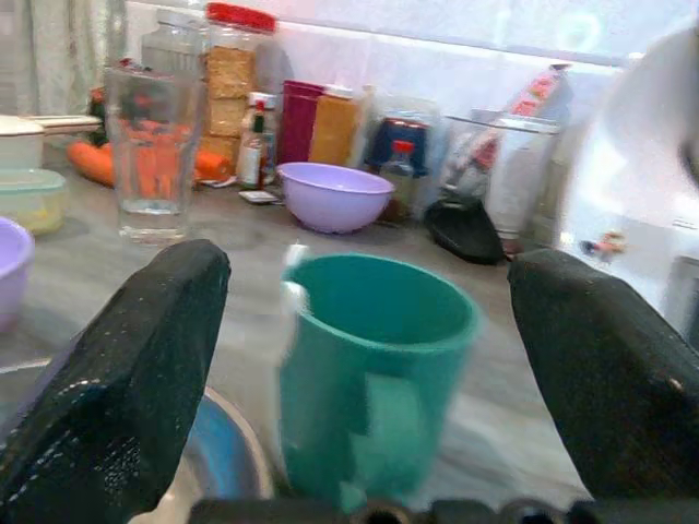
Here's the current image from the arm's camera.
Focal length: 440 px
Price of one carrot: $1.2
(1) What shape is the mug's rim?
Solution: Round, like a circle
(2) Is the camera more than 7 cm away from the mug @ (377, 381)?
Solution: Yes
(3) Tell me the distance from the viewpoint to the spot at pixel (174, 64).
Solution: Around 72.7 cm
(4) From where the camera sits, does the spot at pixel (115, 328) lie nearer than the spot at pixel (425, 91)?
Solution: Yes
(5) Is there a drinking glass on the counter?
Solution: Yes, a clear glass stands on the left side of the counter.
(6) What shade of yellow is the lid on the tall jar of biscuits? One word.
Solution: Red
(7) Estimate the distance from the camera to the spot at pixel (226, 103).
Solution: Around 65.4 cm
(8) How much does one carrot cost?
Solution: One carrot costs $1.2.
